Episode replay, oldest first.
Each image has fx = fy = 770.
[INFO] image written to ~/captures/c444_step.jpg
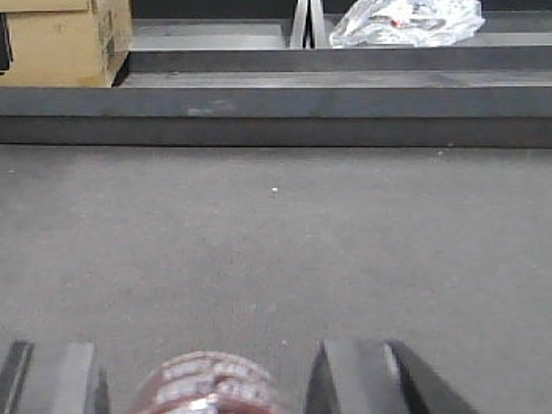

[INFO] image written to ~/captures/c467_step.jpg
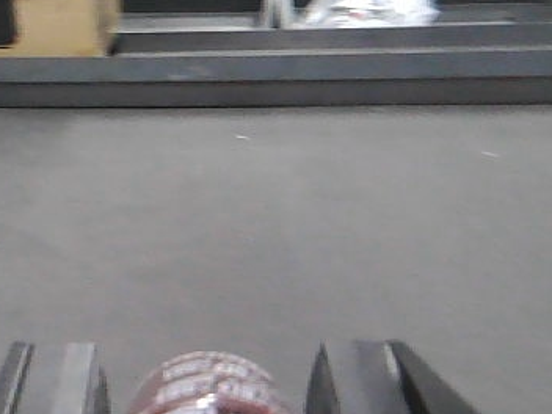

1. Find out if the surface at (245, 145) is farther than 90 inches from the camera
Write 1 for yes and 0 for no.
0
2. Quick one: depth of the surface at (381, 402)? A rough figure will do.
approximately 4 inches
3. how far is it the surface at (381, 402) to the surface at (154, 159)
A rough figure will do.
approximately 32 inches
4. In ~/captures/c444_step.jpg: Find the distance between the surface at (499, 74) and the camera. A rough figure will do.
approximately 41 inches
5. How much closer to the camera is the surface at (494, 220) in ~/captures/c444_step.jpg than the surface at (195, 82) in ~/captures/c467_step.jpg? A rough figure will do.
11 inches
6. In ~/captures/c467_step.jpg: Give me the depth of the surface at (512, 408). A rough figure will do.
approximately 22 inches
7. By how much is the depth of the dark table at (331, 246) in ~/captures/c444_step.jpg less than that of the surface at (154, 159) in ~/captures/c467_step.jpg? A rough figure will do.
7 inches
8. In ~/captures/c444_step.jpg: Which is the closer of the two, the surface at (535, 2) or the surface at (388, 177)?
the surface at (388, 177)
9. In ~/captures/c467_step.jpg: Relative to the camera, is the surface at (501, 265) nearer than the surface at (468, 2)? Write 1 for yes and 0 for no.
1
